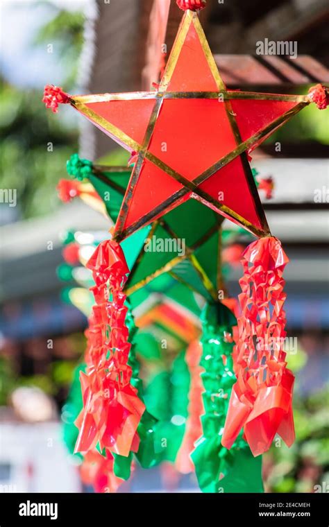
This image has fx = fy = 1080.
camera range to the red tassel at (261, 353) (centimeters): 133
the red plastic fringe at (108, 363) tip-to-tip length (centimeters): 26
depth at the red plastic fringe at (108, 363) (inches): 53
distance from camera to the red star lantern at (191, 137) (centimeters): 138
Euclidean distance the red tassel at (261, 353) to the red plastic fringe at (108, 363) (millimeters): 192
